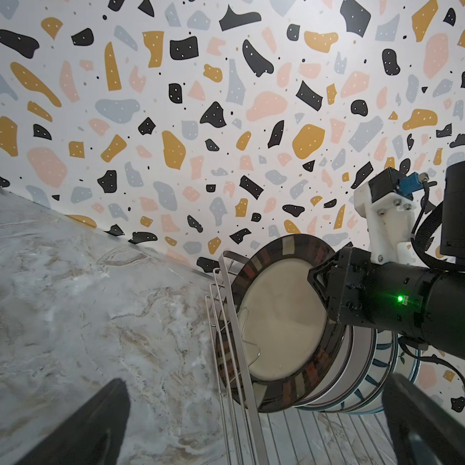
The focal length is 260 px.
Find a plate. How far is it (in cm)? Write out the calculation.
Pixel: (278, 393)
Edges: (275, 239), (308, 393)
Apparent size = √((308 - 275)² + (393 - 239)²) = 157 px
Actual size ≈ 19.5 cm
Distance = focal length · actual size / apparent size = 260 · 19.5 / 157 = 32.3 cm
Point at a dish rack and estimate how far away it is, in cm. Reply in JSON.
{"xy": [289, 436], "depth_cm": 37.1}
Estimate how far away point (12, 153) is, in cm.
41.8
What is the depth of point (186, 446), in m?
0.29
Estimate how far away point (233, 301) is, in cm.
38.0
